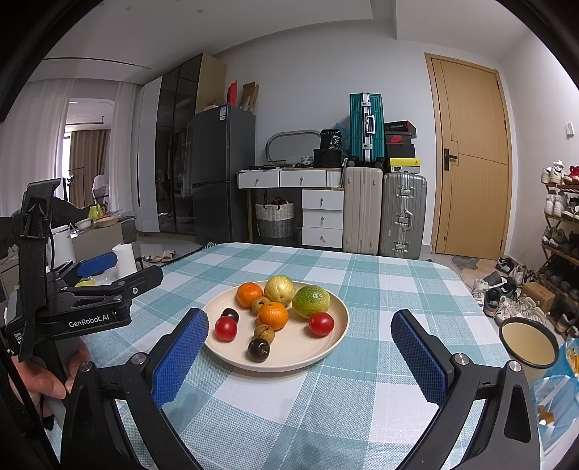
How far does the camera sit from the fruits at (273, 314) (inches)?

10.9 in from the camera.

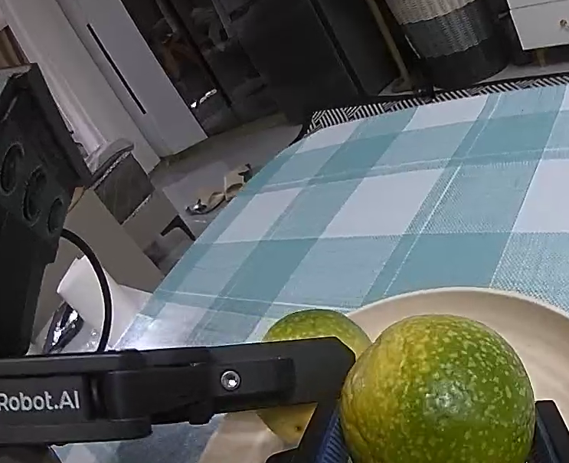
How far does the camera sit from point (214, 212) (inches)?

78.8 in from the camera.

